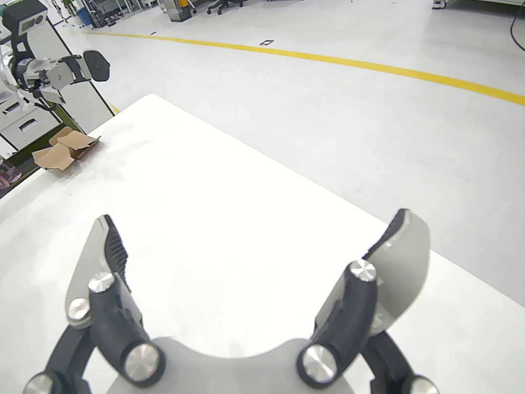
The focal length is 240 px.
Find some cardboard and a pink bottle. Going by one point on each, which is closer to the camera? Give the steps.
Cardboard: pixel (69, 144), depth ≈ 57.3 cm
Pink bottle: pixel (1, 171), depth ≈ 90.2 cm
Compare the depths: 57.3 < 90.2
Closer: cardboard
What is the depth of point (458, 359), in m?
0.199
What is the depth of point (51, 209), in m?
0.508
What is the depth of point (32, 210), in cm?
52.3
